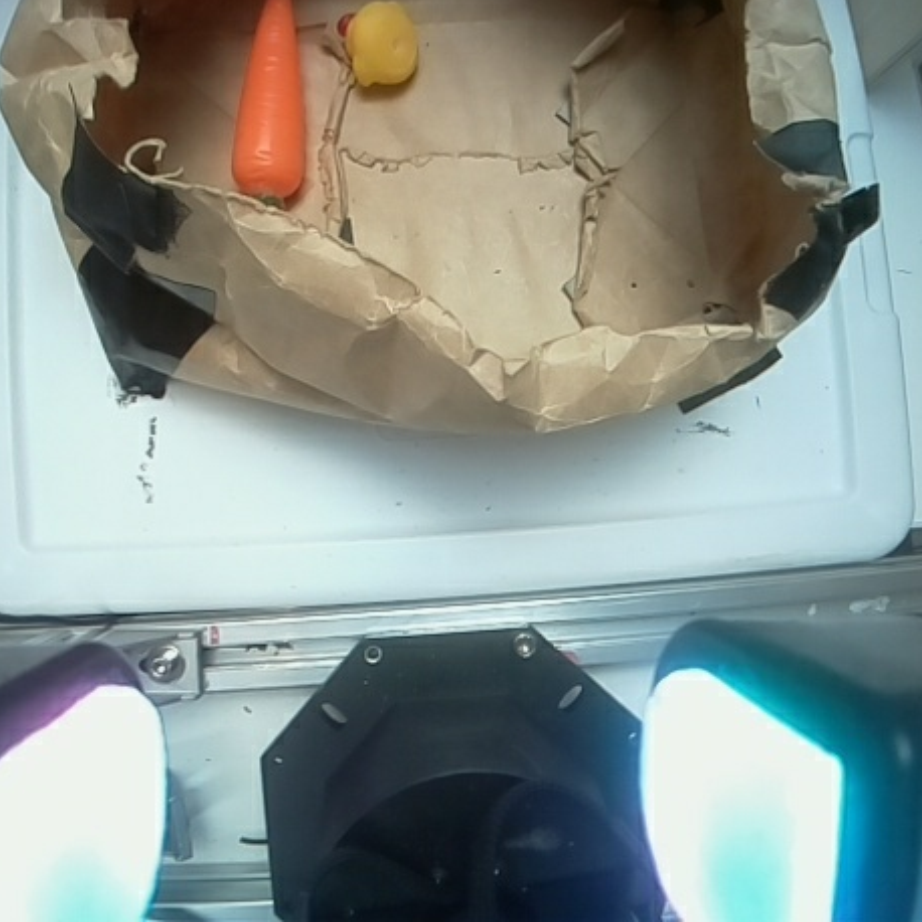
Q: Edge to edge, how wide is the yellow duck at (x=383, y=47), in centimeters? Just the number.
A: 3.1
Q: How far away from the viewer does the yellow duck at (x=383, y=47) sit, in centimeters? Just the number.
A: 26.8
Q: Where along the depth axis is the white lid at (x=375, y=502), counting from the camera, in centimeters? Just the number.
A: 28.1
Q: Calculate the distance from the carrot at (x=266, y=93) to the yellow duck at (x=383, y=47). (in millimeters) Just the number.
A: 53
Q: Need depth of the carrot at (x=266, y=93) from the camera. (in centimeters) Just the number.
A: 26.2
